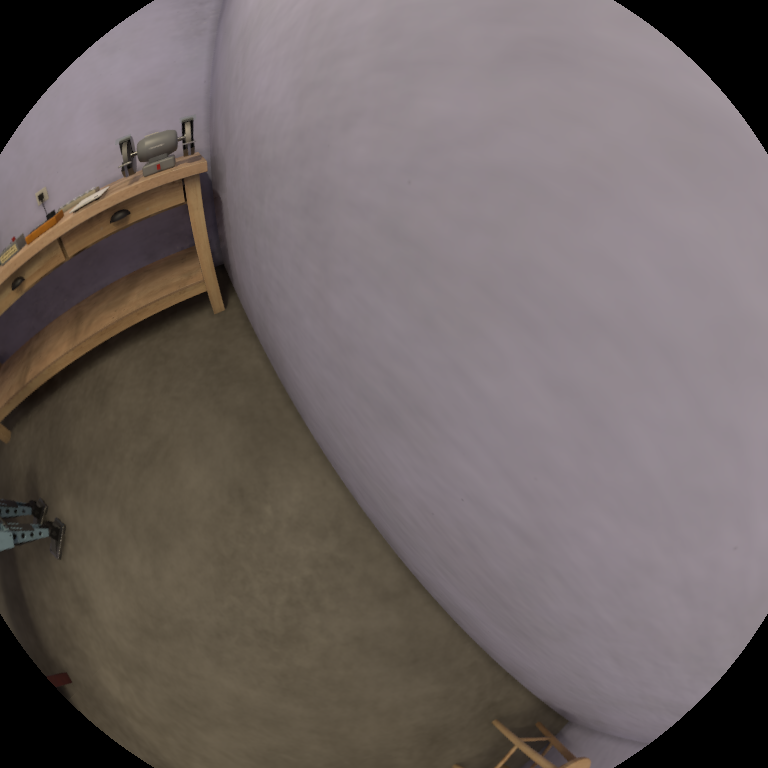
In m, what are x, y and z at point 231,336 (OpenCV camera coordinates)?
(-0.798, -0.249, 1.242)

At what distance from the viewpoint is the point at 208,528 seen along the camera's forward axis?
0.743m

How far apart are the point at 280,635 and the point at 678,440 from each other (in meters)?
1.099

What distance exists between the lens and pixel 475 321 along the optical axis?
20.8cm

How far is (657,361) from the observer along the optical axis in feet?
0.324

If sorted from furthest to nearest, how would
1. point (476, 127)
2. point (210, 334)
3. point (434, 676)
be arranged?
1. point (210, 334)
2. point (434, 676)
3. point (476, 127)

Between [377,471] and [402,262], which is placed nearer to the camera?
[402,262]

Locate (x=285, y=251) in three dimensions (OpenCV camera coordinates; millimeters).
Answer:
(-203, -273, 484)

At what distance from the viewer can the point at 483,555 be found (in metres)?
0.351

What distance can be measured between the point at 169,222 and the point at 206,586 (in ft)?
6.266

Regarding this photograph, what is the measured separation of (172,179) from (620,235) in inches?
51.38

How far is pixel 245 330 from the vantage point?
50.43 inches

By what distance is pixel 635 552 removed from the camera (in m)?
0.131

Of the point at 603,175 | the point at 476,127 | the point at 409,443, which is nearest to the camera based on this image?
the point at 603,175

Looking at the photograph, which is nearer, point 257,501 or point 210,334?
point 257,501

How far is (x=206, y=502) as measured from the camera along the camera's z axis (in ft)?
2.606

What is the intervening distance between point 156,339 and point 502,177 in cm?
169.7

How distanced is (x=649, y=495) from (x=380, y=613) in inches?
37.40

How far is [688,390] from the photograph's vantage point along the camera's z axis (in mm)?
84

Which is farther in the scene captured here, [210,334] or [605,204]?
[210,334]

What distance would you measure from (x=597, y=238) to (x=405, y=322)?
20.6 cm

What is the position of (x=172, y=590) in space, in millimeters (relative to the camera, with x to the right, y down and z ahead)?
(-774, 756, 556)

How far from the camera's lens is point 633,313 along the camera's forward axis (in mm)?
103
